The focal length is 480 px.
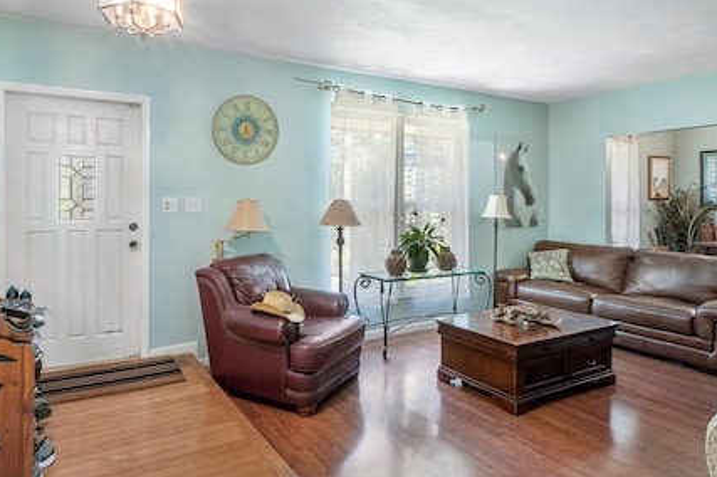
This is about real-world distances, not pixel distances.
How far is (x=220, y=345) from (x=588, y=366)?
244cm

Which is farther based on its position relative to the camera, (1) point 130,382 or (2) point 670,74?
(2) point 670,74

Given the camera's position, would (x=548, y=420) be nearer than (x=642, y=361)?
Yes

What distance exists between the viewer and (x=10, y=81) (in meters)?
2.88

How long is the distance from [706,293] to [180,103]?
14.8 feet

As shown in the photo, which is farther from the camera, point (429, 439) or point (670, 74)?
point (670, 74)

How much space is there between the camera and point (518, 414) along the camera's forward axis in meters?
2.97

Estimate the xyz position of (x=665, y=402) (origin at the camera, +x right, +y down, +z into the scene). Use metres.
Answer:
(1.90, 1.01, 3.25)

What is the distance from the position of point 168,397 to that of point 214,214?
1408 mm

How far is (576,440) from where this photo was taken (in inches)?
106

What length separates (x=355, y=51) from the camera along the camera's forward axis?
3.67 metres

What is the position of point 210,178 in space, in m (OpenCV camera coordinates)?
(-1.17, -0.47, 3.63)

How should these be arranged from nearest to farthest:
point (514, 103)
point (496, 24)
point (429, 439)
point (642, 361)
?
point (429, 439) < point (496, 24) < point (642, 361) < point (514, 103)

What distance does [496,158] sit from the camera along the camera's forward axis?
5.37 metres

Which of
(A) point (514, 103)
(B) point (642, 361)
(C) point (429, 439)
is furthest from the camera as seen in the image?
(A) point (514, 103)

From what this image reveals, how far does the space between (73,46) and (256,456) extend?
2.87 meters

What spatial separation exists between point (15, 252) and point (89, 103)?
1.14 meters

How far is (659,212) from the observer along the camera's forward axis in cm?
545

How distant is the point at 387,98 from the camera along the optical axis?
14.4ft

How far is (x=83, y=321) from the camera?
3.30 meters

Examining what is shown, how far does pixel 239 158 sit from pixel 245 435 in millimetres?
2118

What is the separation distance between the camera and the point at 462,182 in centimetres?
495

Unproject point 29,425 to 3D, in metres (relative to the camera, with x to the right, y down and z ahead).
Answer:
(-1.32, 0.74, 1.85)
